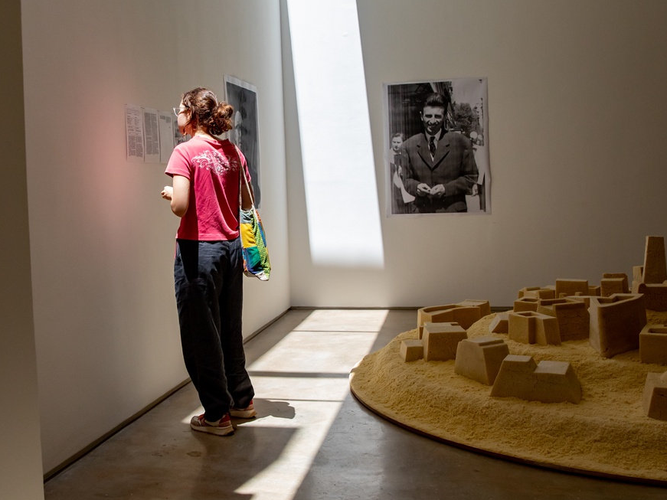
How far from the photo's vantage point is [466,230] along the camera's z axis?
337 inches

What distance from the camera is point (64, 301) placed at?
13.6 ft

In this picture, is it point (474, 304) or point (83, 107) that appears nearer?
point (83, 107)

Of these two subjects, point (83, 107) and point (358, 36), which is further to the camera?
point (358, 36)

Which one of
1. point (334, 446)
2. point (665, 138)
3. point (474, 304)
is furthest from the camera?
point (665, 138)

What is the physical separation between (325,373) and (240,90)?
298cm

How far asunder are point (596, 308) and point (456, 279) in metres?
3.86

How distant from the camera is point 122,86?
4825 millimetres

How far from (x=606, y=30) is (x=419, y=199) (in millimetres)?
2825

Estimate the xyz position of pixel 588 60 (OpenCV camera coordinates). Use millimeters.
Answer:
(2870, -2129, 8117)

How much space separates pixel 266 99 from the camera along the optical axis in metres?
8.21

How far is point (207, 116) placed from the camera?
4532 mm

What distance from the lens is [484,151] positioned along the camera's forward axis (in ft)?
27.7

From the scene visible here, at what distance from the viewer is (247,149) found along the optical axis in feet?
24.5

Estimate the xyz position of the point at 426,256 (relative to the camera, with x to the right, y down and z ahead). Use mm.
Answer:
(1103, 81, 8697)

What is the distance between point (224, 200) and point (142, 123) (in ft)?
3.32

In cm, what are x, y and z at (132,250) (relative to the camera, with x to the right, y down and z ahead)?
(-134, 0, 496)

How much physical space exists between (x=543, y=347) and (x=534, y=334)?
12cm

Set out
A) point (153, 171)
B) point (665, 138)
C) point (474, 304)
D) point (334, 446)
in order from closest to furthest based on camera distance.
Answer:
1. point (334, 446)
2. point (153, 171)
3. point (474, 304)
4. point (665, 138)

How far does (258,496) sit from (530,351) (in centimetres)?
220

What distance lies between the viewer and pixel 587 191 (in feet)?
27.0

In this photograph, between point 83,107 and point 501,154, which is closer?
point 83,107

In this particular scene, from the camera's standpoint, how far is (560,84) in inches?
323
